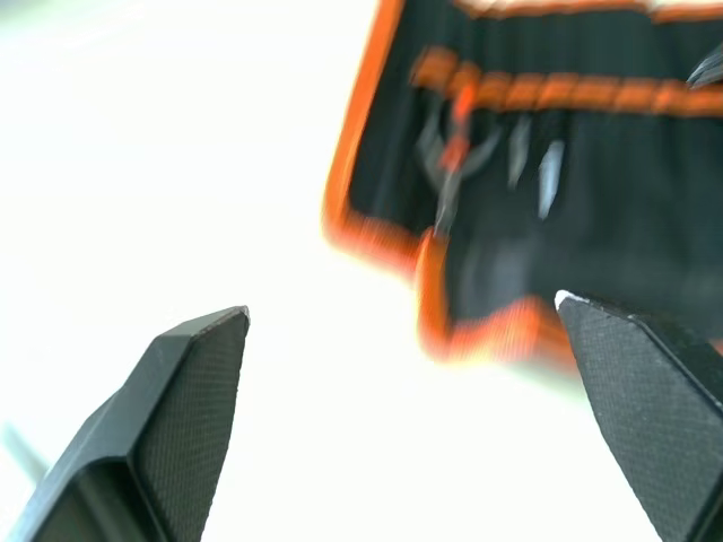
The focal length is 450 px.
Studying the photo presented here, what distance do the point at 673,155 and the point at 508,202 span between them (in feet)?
0.243

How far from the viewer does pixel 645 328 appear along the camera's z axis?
0.238ft

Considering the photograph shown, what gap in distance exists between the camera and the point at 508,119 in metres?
0.201

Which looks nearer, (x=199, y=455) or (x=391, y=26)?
(x=199, y=455)

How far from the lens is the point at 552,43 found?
21.2 cm

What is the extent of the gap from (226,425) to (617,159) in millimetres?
185

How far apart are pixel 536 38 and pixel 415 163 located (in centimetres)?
9.6

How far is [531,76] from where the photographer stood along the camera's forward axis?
207 millimetres

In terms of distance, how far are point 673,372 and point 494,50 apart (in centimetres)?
19.3

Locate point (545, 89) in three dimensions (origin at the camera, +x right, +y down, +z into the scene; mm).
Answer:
(85, -82, 202)

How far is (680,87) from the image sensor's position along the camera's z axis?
7.79 inches

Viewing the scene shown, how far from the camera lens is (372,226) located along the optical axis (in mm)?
164

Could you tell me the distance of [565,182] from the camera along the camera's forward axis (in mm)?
185

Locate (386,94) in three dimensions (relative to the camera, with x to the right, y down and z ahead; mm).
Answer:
(12, -77, 196)

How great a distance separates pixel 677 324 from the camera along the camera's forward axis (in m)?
0.072

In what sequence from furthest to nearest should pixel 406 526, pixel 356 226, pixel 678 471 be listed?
pixel 356 226
pixel 406 526
pixel 678 471

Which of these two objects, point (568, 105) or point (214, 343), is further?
point (568, 105)

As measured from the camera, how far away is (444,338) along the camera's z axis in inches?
5.73

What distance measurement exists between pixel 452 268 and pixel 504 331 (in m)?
0.040

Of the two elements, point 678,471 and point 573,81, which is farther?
point 573,81

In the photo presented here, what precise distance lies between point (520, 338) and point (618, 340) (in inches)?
2.19

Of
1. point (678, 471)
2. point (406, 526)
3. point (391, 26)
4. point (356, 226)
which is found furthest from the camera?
point (391, 26)

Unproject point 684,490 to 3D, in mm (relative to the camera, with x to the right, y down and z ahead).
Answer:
(46, 32, 63)
